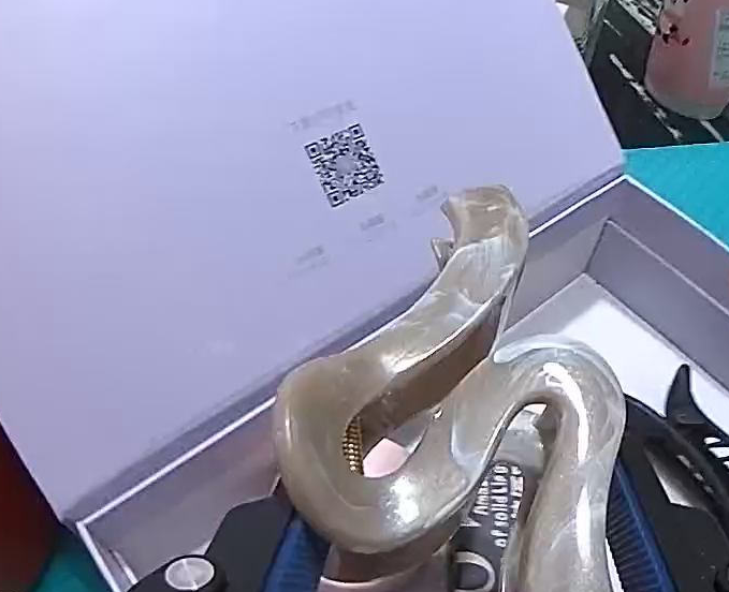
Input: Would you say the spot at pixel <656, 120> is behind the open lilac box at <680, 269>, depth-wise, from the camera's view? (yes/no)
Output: yes
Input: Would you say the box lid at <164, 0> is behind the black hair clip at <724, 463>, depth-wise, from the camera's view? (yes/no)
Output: no
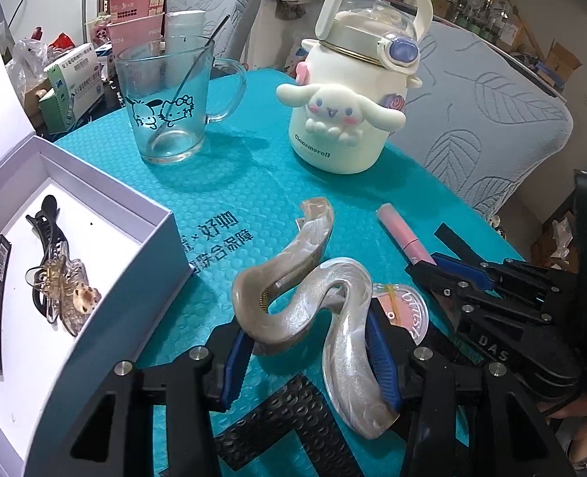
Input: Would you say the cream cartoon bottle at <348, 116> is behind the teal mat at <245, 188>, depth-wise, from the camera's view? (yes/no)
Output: no
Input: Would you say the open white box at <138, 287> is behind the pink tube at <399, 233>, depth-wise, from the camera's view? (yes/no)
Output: no
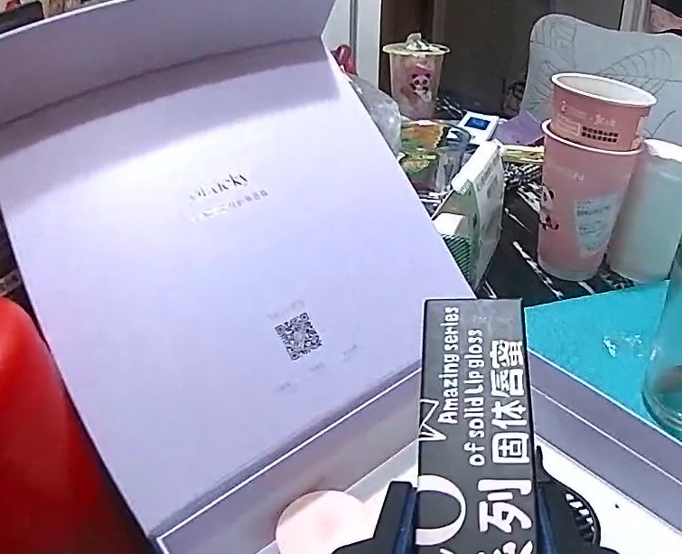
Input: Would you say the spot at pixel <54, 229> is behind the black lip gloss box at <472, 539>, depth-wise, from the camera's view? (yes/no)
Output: yes
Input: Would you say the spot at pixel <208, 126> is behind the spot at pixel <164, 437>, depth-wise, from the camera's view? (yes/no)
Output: yes
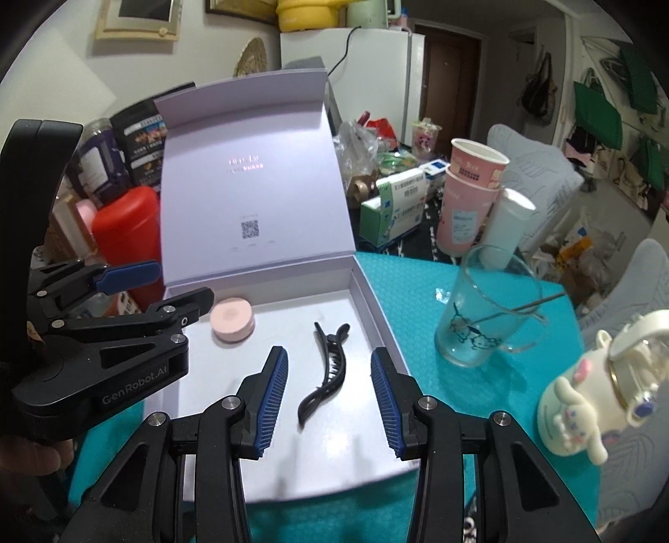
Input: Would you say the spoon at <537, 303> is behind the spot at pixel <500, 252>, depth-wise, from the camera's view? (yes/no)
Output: no
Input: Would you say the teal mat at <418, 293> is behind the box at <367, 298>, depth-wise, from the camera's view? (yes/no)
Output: yes
